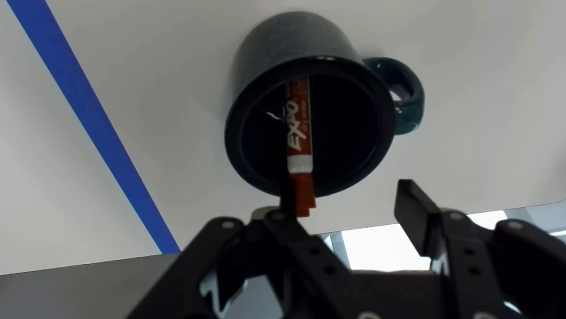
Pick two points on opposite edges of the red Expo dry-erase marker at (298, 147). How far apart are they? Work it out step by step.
Actual span ≈ 1.6 cm
Edges: (287, 148), (312, 147)
Span in the image = √((312 - 287)² + (148 - 147)²) = 25 px
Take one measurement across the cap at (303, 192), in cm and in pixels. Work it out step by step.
Actual span ≈ 2.7 cm
Edges: (300, 173), (308, 215)
Span in the image = √((308 - 300)² + (215 - 173)²) = 43 px
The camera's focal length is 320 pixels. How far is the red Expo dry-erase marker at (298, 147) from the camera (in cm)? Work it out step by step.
Depth = focal length × actual span / span in the image = 320 × 1.6 / 25 = 20.5 cm
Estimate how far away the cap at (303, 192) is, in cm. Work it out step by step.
Depth = focal length × actual span / span in the image = 320 × 2.7 / 43 = 20.1 cm
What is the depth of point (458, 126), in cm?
31.1
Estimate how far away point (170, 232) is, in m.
0.377
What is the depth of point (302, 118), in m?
0.207
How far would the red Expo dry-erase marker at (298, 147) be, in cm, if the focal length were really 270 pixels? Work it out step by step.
Depth = focal length × actual span / span in the image = 270 × 1.6 / 25 = 17.3 cm
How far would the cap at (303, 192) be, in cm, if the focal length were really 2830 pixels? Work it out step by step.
Depth = focal length × actual span / span in the image = 2830 × 2.7 / 43 = 177.7 cm
